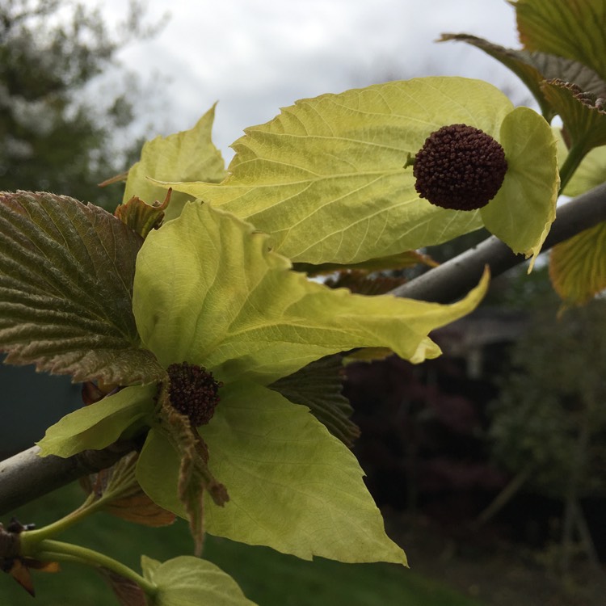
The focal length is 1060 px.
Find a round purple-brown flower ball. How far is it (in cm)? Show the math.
Pixel: (459, 168)
Opposite edges: (413, 174), (506, 161)
Size in the image = sqrt((506 - 413)^2 + (174 - 161)^2) = 94 px
Physical size ≈ 2.0 cm
Distance = focal length * physical size / size in the image = 1060 * 2.0 / 94 = 22.6 cm
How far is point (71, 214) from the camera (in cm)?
20.9
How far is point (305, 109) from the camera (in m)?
0.216
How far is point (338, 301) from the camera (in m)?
0.176
